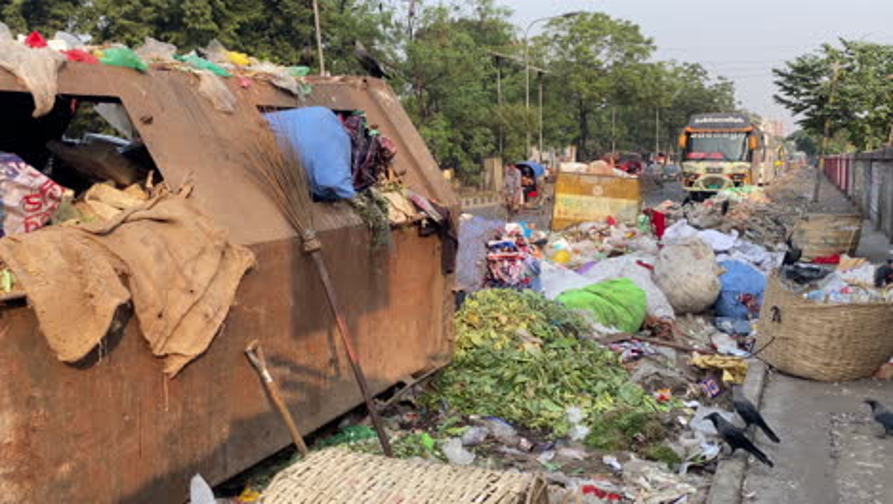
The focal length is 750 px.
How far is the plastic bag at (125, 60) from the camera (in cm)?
308.8
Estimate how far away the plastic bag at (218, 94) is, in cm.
348.9
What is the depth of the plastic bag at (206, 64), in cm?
367.8
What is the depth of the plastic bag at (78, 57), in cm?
293.5
